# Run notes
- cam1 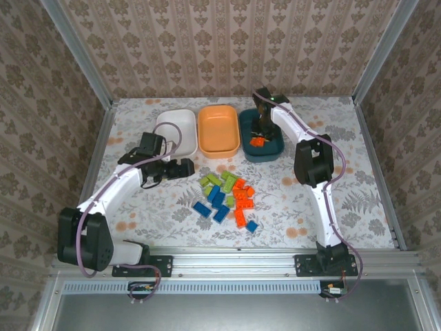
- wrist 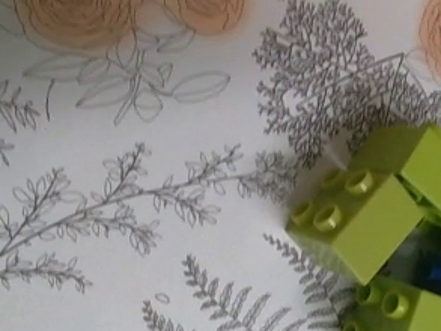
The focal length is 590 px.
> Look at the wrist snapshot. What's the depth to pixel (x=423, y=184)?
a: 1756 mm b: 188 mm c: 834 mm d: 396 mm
b: 188 mm
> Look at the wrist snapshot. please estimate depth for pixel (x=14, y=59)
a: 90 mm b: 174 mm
b: 174 mm
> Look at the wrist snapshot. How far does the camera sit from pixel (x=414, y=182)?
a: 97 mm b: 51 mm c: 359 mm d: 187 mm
d: 187 mm
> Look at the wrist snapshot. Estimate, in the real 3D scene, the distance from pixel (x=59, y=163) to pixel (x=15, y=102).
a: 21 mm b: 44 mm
a: 21 mm
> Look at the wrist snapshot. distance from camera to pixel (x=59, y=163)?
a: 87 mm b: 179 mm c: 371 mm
b: 179 mm
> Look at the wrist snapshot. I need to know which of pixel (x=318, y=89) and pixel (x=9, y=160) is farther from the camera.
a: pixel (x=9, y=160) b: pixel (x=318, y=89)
b: pixel (x=318, y=89)
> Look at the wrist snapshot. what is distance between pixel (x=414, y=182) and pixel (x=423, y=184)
4 mm
